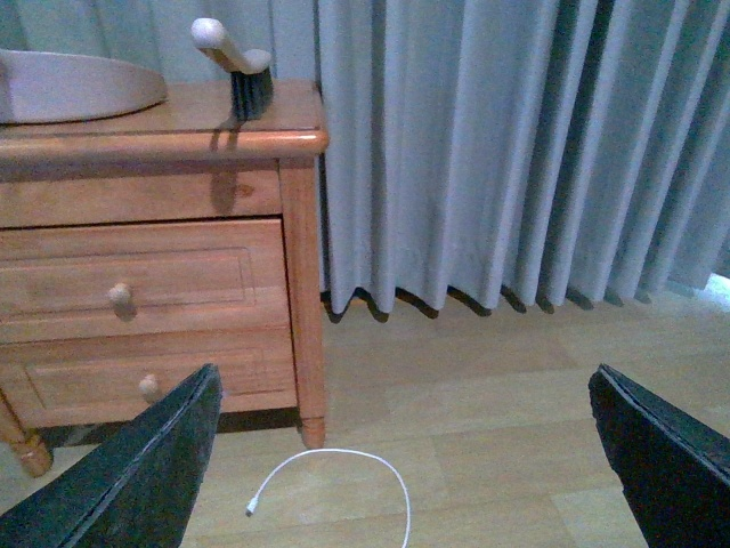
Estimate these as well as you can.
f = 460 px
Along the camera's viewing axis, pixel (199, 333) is 56.7 cm out.
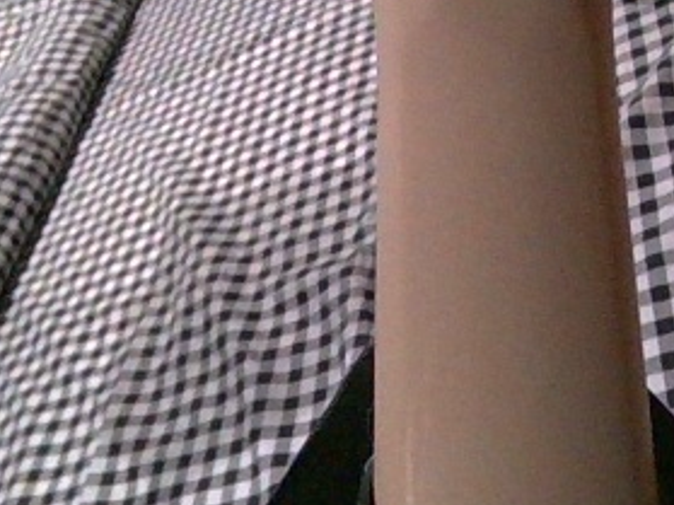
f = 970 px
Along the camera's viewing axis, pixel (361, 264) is 64.9 cm out.
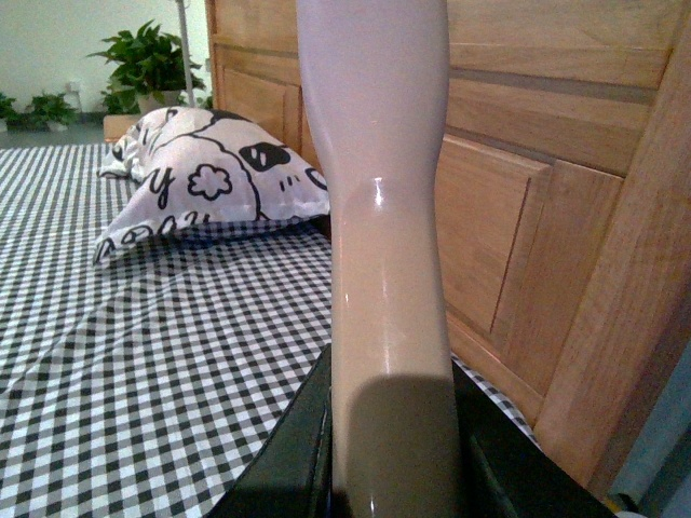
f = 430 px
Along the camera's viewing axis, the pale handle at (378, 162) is 9.4 cm out.
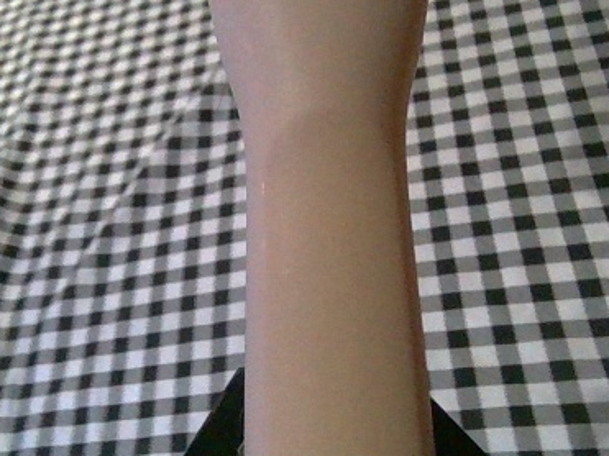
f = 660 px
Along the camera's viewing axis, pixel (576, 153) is 35.5 cm out.
